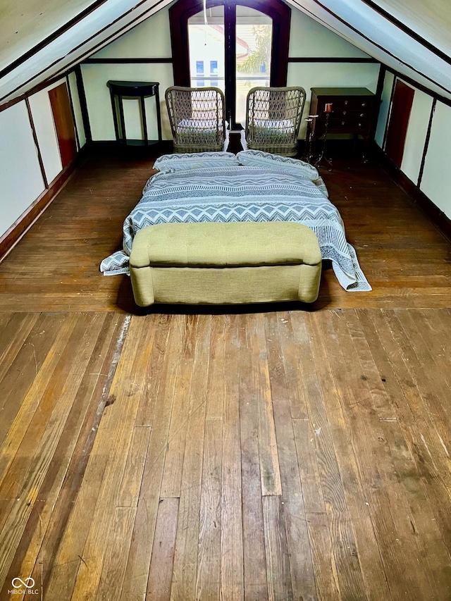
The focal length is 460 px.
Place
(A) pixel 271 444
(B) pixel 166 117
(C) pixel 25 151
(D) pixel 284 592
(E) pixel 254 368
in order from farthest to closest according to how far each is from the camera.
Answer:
(B) pixel 166 117 → (C) pixel 25 151 → (E) pixel 254 368 → (A) pixel 271 444 → (D) pixel 284 592

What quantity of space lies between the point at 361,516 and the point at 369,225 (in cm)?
265

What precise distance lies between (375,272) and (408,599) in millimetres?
2136

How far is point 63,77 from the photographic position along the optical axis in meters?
4.87

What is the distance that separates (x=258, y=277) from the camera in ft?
8.85

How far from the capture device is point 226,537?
1702mm

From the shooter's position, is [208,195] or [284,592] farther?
[208,195]

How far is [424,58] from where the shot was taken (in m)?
2.80

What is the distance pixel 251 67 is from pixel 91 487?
503cm

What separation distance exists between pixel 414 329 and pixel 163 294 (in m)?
1.49

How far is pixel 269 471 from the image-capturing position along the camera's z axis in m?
1.93

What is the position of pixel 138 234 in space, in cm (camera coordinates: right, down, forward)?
(-53, -40, 279)

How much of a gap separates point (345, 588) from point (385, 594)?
5.2 inches

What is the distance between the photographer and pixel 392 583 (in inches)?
61.4

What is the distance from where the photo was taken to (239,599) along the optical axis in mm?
1531

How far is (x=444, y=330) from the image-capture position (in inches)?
105

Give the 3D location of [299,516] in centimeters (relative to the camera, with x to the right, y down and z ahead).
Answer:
(28, 83, 177)

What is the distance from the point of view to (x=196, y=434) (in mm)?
2086

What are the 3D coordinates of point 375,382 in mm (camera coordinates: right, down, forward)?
(768, 419, 2346)

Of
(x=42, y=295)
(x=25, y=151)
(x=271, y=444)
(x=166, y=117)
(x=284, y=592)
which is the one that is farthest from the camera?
(x=166, y=117)

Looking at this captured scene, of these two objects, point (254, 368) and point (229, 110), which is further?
point (229, 110)

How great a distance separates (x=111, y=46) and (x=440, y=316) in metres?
4.64

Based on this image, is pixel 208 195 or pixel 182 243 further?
pixel 208 195
